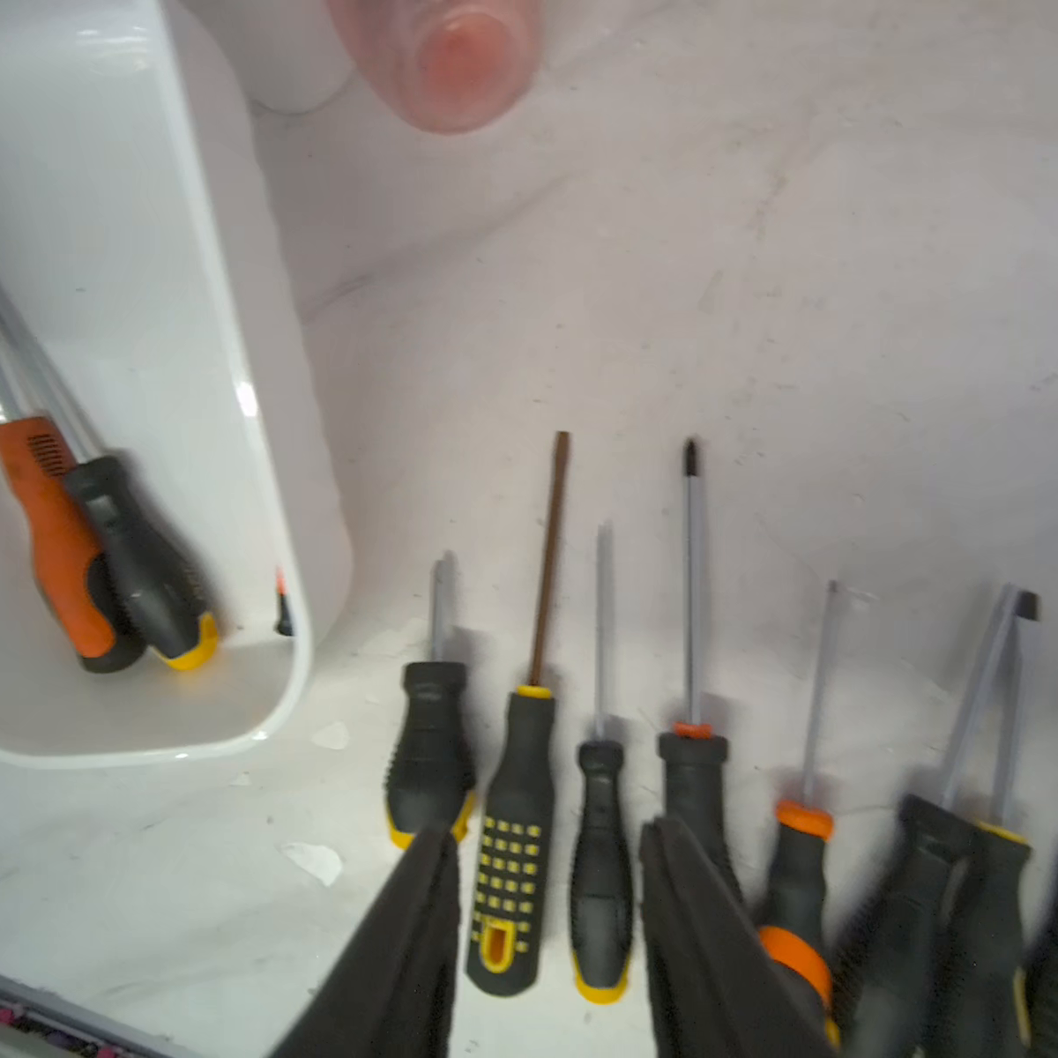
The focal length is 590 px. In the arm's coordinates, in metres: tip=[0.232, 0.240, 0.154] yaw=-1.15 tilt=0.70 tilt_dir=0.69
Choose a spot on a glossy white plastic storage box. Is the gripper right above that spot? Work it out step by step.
Glossy white plastic storage box: pixel (76, 115)
Spot straight below the gripper: (625, 744)
Offset right in the image ~ -0.182 m
Offset up in the image ~ 0.205 m
Image right, in the arm's axes = (cos(yaw), sin(yaw)) = (cos(-1.15), sin(-1.15)) = (0.408, -0.913)
Image up, in the arm's axes = (-sin(yaw), cos(yaw)) = (0.913, 0.408)
Move = offset right * image right + offset up * image up = -0.182 * (0.408, -0.913) + 0.205 * (0.913, 0.408) = (0.113, 0.250) m
Target = tip + move = (0.232, 0.240) + (0.113, 0.250) = (0.345, 0.490) m
Length of the move = sqrt(0.113**2 + 0.250**2) = 0.274 m
Lined up (within 0.02 m)? 0.274 >= 0.02, so no
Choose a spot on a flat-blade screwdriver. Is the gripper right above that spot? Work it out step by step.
Flat-blade screwdriver: pixel (70, 567)
Spot straight below the gripper: (625, 744)
Offset right in the image ~ -0.214 m
Offset up in the image ~ 0.061 m
Image right, in the arm's axes = (cos(yaw), sin(yaw)) = (cos(-1.15), sin(-1.15)) = (0.408, -0.913)
Image up, in the arm's axes = (-sin(yaw), cos(yaw)) = (0.913, 0.408)
Move = offset right * image right + offset up * image up = -0.214 * (0.408, -0.913) + 0.061 * (0.913, 0.408) = (-0.032, 0.220) m
Target = tip + move = (0.232, 0.240) + (-0.032, 0.220) = (0.200, 0.460) m
Length of the move = sqrt((-0.032)**2 + 0.220**2) = 0.222 m
Lined up (within 0.02 m)? 0.222 >= 0.02, so no
